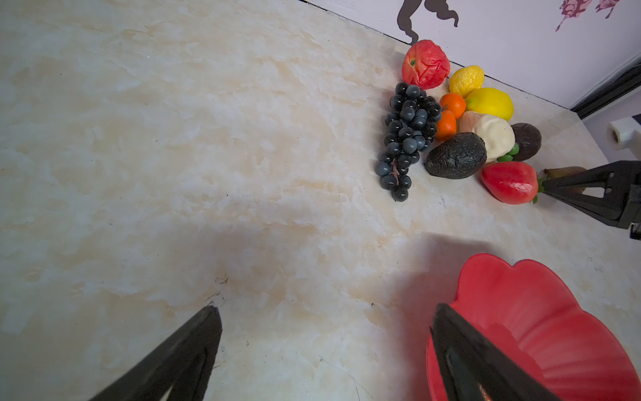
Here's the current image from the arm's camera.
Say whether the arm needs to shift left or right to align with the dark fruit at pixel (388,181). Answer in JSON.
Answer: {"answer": "right"}
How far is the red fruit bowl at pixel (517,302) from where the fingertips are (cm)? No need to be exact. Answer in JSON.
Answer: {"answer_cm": 27}
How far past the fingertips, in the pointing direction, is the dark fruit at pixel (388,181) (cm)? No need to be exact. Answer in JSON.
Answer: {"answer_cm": 19}
